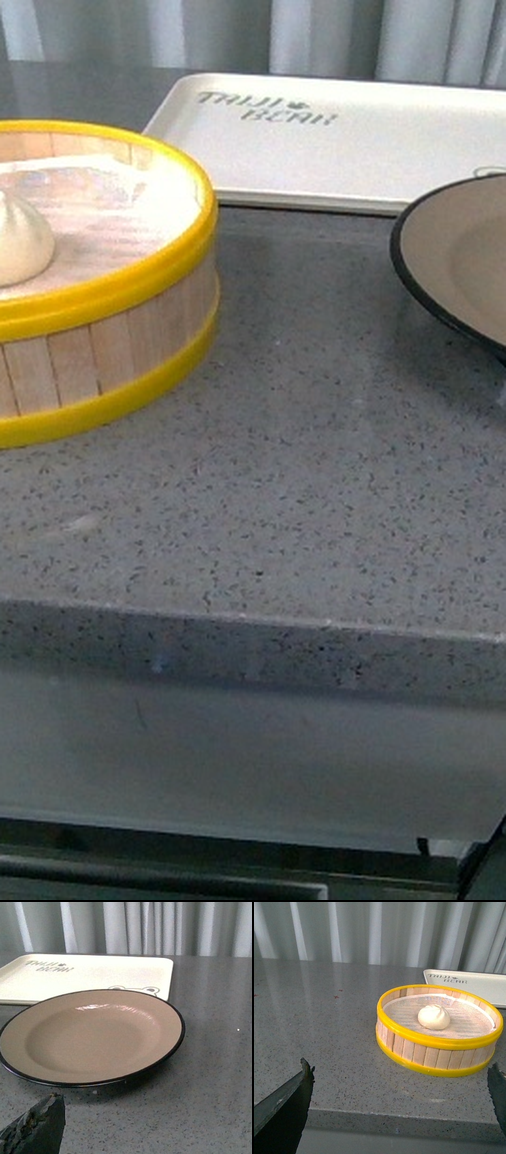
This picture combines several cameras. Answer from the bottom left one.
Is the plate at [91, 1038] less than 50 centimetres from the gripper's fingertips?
yes

